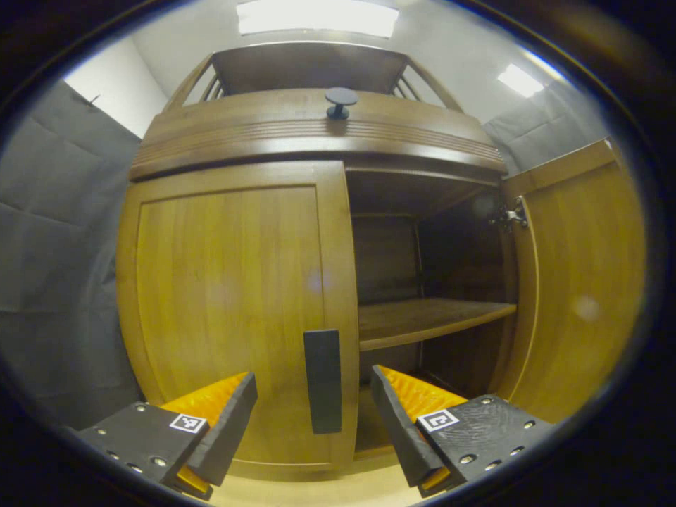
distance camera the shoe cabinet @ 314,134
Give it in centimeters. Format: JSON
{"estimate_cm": 27.7}
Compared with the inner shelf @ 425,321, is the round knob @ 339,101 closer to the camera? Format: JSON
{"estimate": true}
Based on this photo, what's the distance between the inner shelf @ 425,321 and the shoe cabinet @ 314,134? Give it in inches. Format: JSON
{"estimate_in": 13.7}
